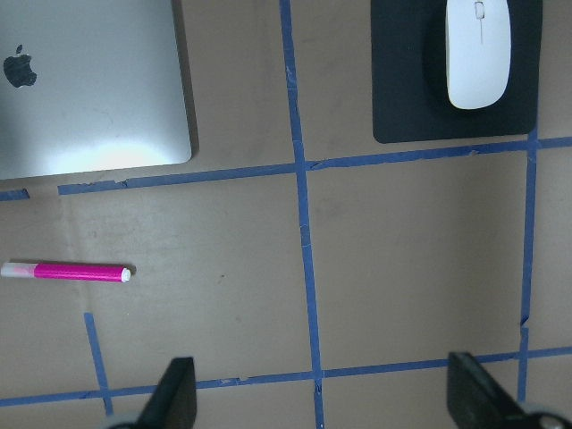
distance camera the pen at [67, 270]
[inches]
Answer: 17.2 in
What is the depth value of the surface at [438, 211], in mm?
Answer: 438 mm
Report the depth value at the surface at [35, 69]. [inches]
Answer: 15.6 in
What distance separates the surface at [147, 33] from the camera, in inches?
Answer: 15.4 in
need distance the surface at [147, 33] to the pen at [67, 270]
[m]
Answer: 0.254 m
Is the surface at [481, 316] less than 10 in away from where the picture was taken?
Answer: no
